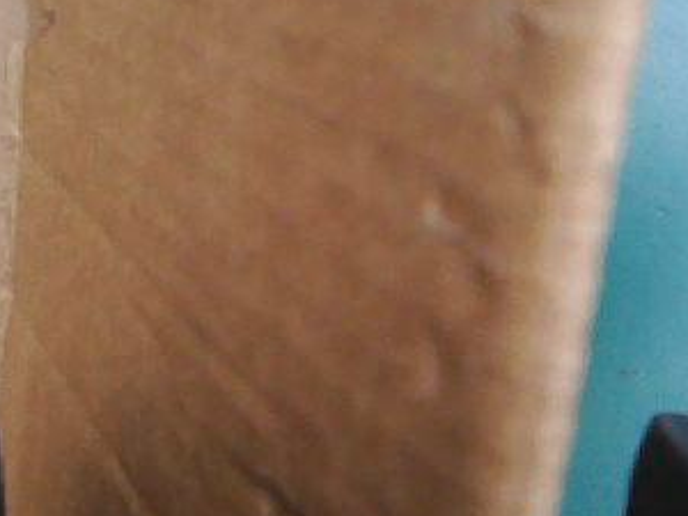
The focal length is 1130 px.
Query: Distance of the wall at [306, 152] from the lens? Answer in inches.
Result: 3.5 in
Query: Which one is farther, camera-wise: the spot at [12, 58] or the spot at [278, 294]?
Result: the spot at [12, 58]
Query: How far away does the spot at [230, 459] sit from the point where this was shot? Answer in inches.
Result: 3.9 in
Query: Please compute the straight-line distance between the spot at [230, 459] and the wall at [306, 152]. Answer in inches.
Result: 1.1 in
Query: How far does the camera sit from the spot at [141, 411]? Answer in inches.
Result: 4.6 in
Query: What's the extra depth of the spot at [659, 315] beyond the spot at [278, 276]? Answer in inches.
Result: 2.8 in
